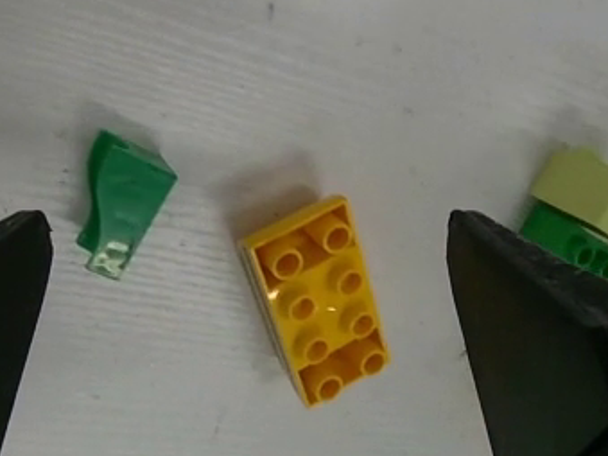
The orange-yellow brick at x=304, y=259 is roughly 32mm across.
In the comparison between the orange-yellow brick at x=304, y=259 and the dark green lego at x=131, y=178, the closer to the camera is the dark green lego.
